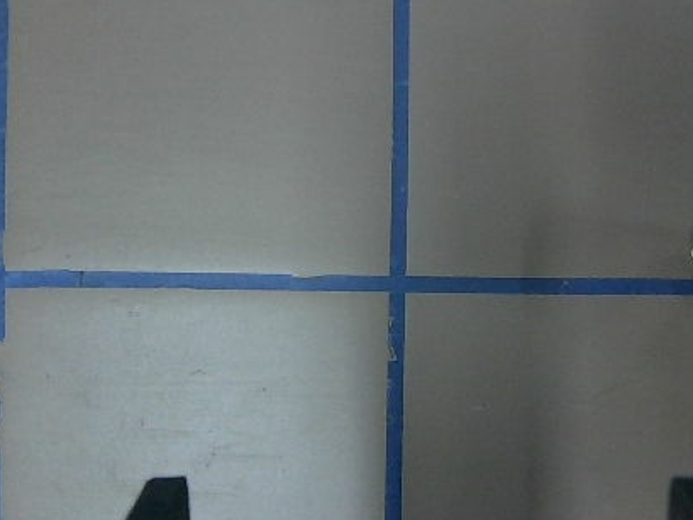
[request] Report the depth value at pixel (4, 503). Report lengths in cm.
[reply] 48.3
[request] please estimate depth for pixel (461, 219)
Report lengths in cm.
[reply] 47.2
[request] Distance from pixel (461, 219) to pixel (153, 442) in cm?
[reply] 22.9
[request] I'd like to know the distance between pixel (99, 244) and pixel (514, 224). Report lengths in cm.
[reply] 25.0
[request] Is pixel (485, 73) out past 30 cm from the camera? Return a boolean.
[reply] true
